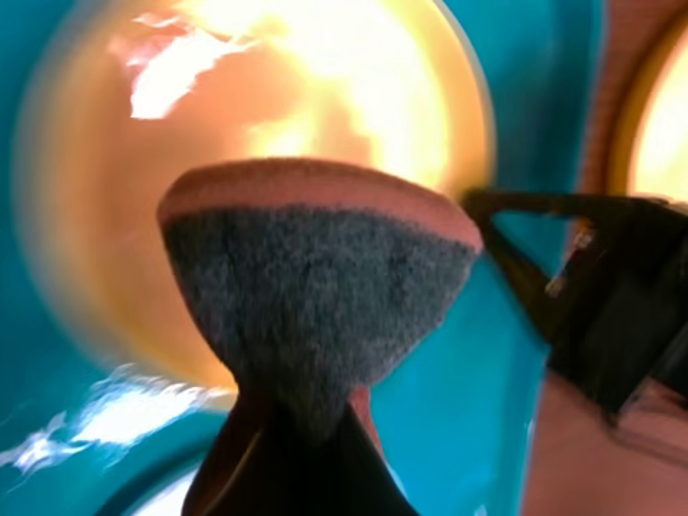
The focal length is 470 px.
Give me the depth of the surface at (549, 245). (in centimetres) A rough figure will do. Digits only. 28
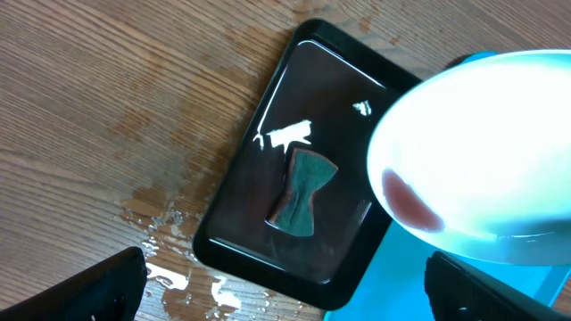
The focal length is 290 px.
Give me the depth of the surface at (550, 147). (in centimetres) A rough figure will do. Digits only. 23
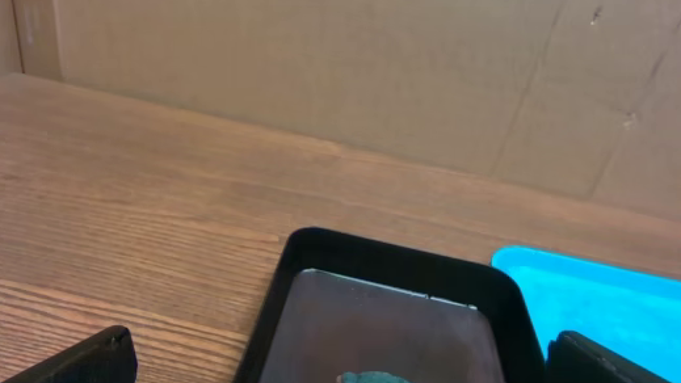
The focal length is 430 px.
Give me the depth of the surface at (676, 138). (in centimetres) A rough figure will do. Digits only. 57
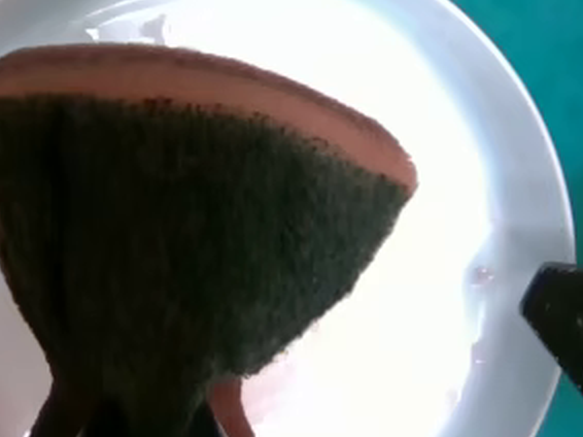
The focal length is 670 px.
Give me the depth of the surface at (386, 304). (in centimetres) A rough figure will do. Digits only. 21
